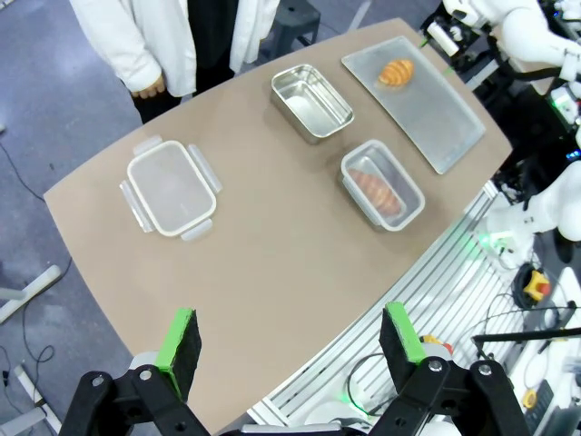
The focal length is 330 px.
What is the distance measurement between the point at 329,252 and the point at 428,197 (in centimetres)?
30.3

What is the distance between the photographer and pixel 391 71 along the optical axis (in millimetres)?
806

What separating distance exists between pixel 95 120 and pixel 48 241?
0.71 m

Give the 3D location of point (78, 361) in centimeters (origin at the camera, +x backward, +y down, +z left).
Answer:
(-123.0, 65.5, 99.8)

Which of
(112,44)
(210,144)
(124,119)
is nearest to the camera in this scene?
(112,44)

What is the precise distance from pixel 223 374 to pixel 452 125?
872mm

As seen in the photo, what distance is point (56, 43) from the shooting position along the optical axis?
160.1 cm

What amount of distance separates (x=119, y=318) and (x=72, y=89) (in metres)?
1.72

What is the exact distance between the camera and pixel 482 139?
880mm

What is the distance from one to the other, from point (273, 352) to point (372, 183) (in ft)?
1.35

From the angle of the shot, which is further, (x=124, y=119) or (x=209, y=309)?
(x=124, y=119)

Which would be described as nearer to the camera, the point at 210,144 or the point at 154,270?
the point at 154,270

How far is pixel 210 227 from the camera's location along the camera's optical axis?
62.3 cm

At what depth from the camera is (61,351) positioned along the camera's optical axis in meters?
1.22

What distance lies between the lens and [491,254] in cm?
92.5

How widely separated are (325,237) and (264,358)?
270mm

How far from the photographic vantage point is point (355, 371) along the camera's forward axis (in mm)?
740

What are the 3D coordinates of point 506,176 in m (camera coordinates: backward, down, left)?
(-1.886, -0.313, -1.462)

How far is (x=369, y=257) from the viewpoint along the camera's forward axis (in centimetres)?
68.5

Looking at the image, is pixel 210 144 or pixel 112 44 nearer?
pixel 112 44

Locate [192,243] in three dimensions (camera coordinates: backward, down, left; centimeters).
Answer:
(-61.0, 4.0, 18.8)

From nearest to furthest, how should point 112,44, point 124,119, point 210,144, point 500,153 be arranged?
1. point 112,44
2. point 210,144
3. point 500,153
4. point 124,119

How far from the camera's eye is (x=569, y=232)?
611 millimetres
